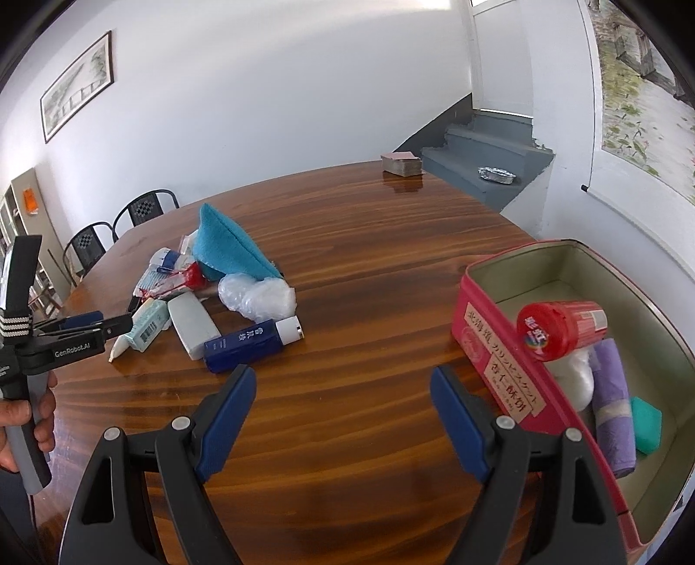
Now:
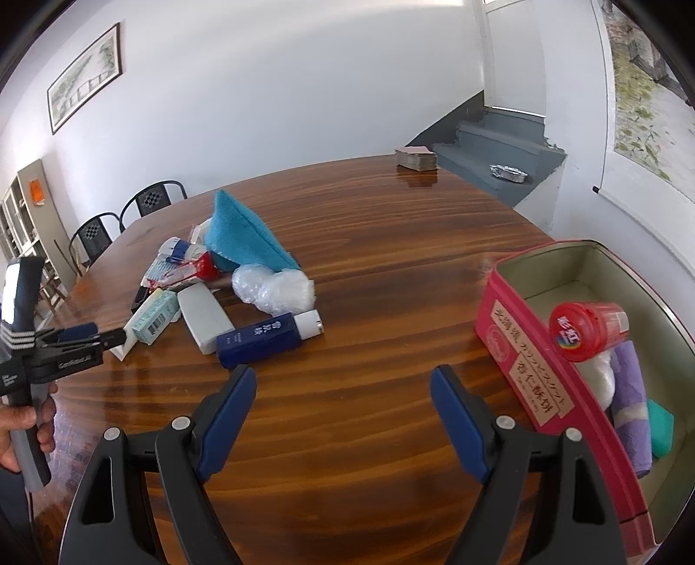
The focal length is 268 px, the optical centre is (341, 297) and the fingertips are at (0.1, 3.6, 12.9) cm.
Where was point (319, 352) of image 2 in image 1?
[299, 356]
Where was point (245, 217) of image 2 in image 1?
[229, 228]
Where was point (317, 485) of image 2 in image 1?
[302, 483]
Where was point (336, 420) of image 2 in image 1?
[315, 421]
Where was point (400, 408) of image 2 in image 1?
[375, 409]
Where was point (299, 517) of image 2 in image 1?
[290, 515]
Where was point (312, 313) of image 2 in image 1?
[293, 319]
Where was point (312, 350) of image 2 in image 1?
[294, 355]
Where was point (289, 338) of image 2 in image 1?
[272, 343]
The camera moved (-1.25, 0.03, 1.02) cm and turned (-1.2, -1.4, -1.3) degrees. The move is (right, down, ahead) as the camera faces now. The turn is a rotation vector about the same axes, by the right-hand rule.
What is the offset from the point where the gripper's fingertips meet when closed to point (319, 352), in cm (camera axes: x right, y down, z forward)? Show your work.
In image 1: (299, 356)
Lens distortion: small
With the camera's turn undone = (299, 356) rotated by (1.2, 1.4, 1.3) degrees = (305, 349)
Shift in x = 305 - 319 = -14 px
Pixels from centre = 305 - 341 = -36 px
Depth = (focal length * move right - pixels from centre * move ahead) / shift = (268 * (-1.25) - (-36) * 1.02) / (-14) = (-335 - (-36.72)) / (-14) = -298.28 / (-14) = 21.3 cm
Right of the camera = (x - centre x) * depth / focal length = (319 - 341) * 21.3 / 268 = -1.7 cm
Down from the camera = (y - centre y) * depth / focal length = (352 - 297) * 21.3 / 268 = 4.4 cm
From the fingertips = (right, down, depth) - fingertips = (-1.7, 4.4, 21.3) - (0.1, 3.6, 12.9) = (-1.8, 0.8, 8.4) cm
Between the fingers? no
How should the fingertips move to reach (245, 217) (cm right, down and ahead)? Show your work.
In image 1: (229, 228)
Lens distortion: small
With the camera's turn undone = (229, 228) rotated by (1.2, 1.4, 1.3) degrees = (238, 220)
Shift in x = 238 - 245 = -7 px, too small to triangulate
Depth by eye: about 20.9 cm
Right of the camera: about -8.1 cm
Down from the camera: about -6.8 cm
From the fingertips = (right, down, depth) - fingertips = (-8.1, -6.8, 20.9) - (0.1, 3.6, 12.9) = (-8.2, -10.4, 8.0) cm
Between the fingers? no
